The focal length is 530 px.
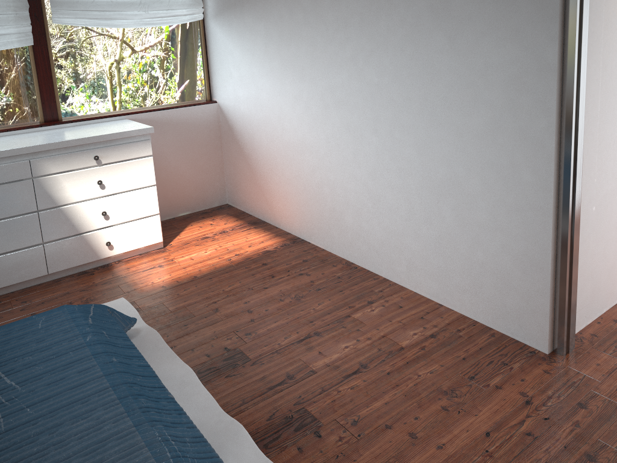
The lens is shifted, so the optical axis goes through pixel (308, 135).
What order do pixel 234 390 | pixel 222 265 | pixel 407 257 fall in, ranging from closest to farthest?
pixel 234 390
pixel 407 257
pixel 222 265

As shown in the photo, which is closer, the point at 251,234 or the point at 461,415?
the point at 461,415

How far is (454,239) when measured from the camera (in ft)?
8.66

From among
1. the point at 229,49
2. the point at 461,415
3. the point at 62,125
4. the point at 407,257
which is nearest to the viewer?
the point at 461,415

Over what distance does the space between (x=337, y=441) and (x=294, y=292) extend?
45.0 inches

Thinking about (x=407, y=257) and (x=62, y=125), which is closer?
(x=407, y=257)

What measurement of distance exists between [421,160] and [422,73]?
1.48ft

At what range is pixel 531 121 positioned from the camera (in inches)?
86.5

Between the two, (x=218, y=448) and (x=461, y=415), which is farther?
(x=461, y=415)

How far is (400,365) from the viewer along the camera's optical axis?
230 centimetres

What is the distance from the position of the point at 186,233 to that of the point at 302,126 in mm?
1291

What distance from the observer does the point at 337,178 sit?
3.34m

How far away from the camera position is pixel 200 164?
4486mm

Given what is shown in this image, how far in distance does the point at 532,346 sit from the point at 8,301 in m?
2.87

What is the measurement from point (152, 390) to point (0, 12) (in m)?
2.82

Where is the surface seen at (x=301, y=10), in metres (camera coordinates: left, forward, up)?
(0.04, 3.35, 0.80)

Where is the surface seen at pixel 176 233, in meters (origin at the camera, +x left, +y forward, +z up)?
(1.01, 4.04, -0.75)

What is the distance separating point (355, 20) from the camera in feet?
9.73

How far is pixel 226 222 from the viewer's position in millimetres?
4217

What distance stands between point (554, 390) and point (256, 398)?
3.91 feet

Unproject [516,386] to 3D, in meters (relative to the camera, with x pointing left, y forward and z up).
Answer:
(-0.84, 2.12, -1.01)

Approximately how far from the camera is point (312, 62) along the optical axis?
335 centimetres

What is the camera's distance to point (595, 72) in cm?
226
